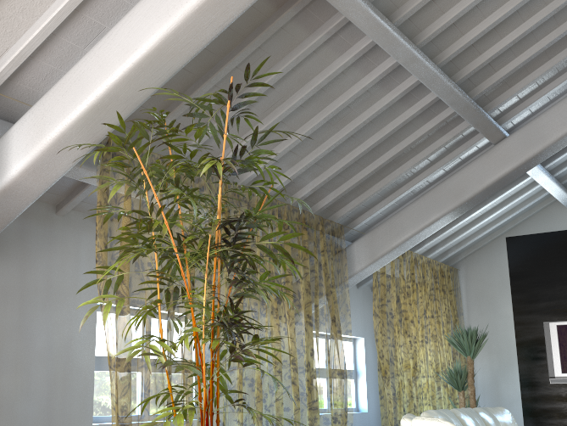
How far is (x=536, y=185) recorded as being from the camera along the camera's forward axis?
9350 mm

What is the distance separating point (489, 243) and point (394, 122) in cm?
442

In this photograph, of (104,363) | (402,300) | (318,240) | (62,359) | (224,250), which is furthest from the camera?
(402,300)

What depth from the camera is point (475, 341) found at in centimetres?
729

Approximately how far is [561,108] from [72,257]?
4548mm

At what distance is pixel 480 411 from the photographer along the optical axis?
5.07 m

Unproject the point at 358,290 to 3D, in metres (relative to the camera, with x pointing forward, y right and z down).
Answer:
(9.89, 0.98, 1.01)

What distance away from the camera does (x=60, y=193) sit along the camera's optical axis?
18.1 ft

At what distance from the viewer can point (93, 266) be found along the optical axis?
5.86m

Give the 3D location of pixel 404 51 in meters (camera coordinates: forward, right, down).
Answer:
(5.35, 0.85, -1.14)

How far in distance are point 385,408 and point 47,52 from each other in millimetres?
13311

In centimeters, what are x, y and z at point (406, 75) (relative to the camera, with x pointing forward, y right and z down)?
(614, 99, -111)

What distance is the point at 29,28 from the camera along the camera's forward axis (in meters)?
4.09

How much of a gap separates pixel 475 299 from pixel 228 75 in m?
6.40

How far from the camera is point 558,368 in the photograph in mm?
8100

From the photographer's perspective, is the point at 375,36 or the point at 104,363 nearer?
the point at 375,36

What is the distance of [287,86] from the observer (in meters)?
5.58

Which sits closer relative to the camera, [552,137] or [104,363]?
[104,363]

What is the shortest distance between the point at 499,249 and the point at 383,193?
3.23 metres

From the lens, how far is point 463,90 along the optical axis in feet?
22.1

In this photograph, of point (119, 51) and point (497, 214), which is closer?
point (119, 51)

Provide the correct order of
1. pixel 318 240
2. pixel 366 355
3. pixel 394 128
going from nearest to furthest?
pixel 394 128 → pixel 366 355 → pixel 318 240

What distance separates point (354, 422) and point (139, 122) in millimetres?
6677
